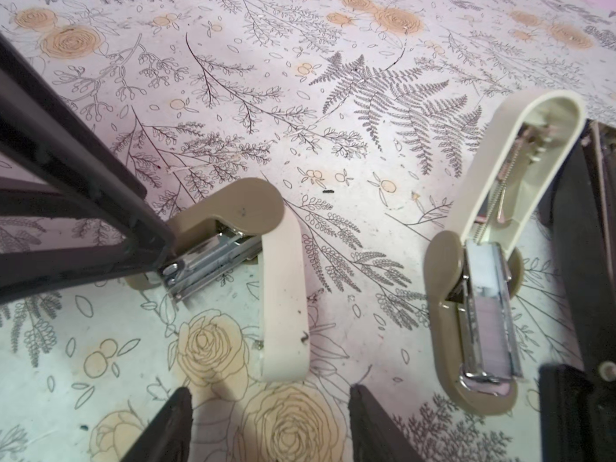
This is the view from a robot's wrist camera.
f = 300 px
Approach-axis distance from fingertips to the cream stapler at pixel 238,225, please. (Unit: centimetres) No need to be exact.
4 centimetres
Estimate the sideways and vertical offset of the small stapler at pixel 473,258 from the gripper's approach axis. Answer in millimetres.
Right 86 millimetres / up 24 millimetres
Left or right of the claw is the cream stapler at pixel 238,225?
Left
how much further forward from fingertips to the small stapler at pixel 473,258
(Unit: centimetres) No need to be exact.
4 centimetres
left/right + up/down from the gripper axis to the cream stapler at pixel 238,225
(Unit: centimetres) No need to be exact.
Left 1 centimetre / up 4 centimetres
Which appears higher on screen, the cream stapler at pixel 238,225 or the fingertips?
The cream stapler at pixel 238,225
